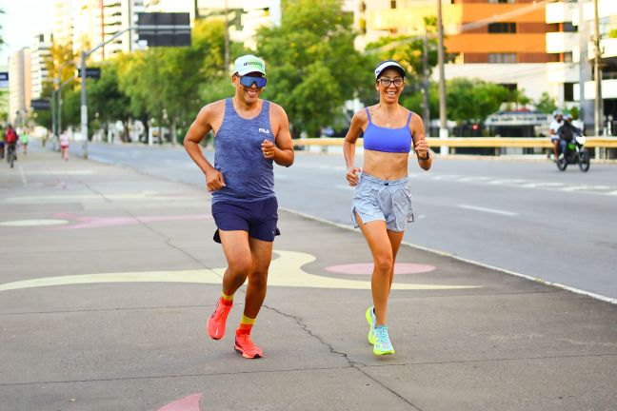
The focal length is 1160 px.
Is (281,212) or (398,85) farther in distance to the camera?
(281,212)

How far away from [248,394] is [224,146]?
5.77 ft

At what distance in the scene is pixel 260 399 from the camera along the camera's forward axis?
5.92 meters

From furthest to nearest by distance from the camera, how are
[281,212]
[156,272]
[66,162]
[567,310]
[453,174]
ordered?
[66,162] > [453,174] > [281,212] > [156,272] > [567,310]

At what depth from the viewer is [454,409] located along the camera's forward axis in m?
5.66

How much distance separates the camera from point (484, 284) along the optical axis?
10.4m

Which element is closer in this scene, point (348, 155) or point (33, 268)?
point (348, 155)

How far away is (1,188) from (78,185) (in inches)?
92.0

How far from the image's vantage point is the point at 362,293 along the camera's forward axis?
9938mm

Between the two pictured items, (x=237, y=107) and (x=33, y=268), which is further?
(x=33, y=268)

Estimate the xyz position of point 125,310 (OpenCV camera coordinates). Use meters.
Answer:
(-1.42, 0.82, 9.01)

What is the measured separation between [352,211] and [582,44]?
5879cm

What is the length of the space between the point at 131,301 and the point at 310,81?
69.3m

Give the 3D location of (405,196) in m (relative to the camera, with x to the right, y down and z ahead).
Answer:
(0.64, -0.06, 7.64)

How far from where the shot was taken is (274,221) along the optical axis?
7.32 meters

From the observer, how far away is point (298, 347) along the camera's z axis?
7375 mm

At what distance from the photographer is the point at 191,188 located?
2903 centimetres

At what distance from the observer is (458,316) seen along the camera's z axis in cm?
859

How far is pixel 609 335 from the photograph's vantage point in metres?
7.71

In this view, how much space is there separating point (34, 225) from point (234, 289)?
37.7 ft

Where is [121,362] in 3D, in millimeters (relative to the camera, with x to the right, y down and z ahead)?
(-1118, 936, 6930)

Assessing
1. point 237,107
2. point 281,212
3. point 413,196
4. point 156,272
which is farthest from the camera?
point 413,196

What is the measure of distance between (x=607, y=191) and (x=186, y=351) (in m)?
18.1
